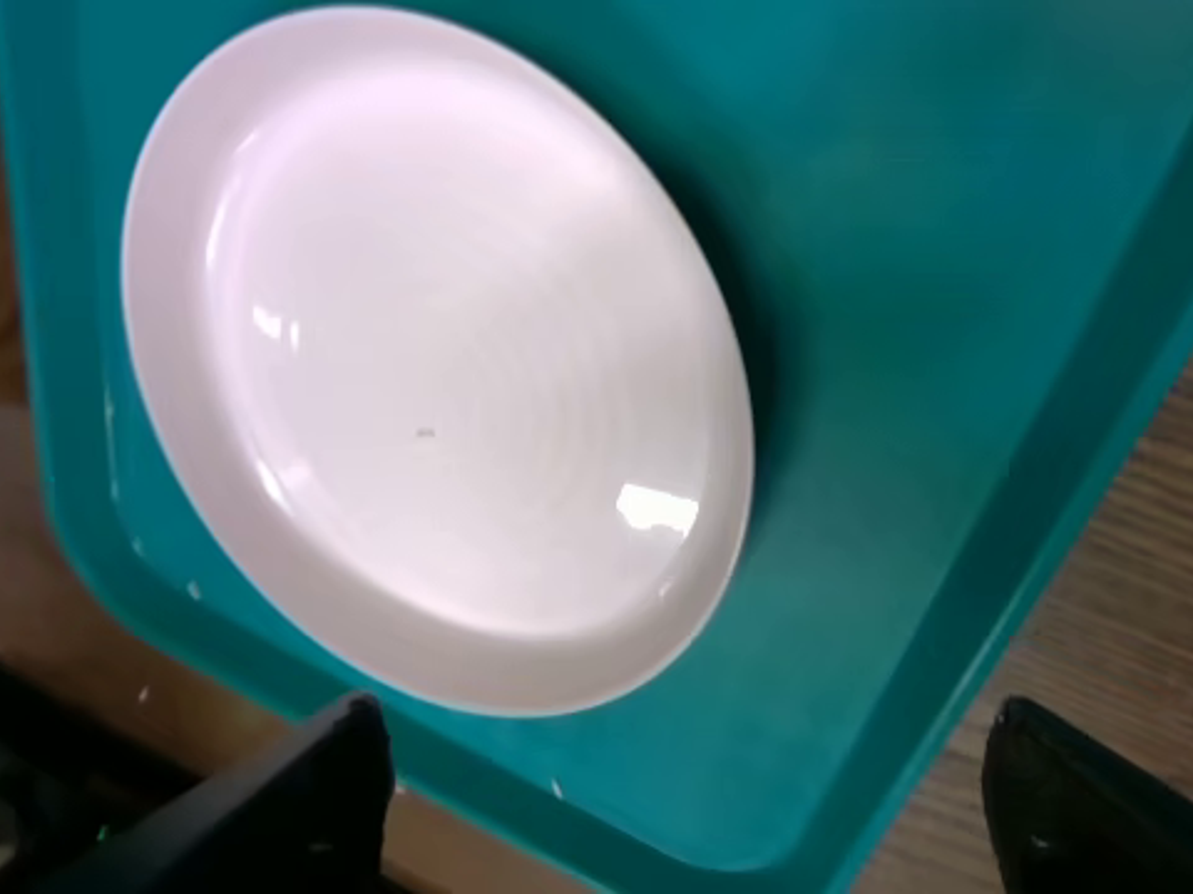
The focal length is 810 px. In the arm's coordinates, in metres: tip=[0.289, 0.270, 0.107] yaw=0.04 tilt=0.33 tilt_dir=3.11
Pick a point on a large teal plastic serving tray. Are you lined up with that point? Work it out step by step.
Large teal plastic serving tray: pixel (975, 177)
Spot straight below the gripper: (839, 416)
Gap right in the image ≈ 0.023 m
Gap up in the image ≈ 0.055 m
Image right, in the arm's axes = (cos(yaw), sin(yaw)) = (cos(0.04), sin(0.04)) = (0.999, 0.040)
Image up, in the arm's axes = (-sin(yaw), cos(yaw)) = (-0.040, 0.999)
Move = gap right × image right + gap up × image up = 0.023 × (0.999, 0.040) + 0.055 × (-0.040, 0.999) = (0.021, 0.056) m
Target = tip + move = (0.289, 0.270) + (0.021, 0.056) = (0.310, 0.326) m
Distance to move = √(0.021² + 0.056²) = 0.060 m
Lined up (within 0.02 m)? 0.060 ≥ 0.02, so no
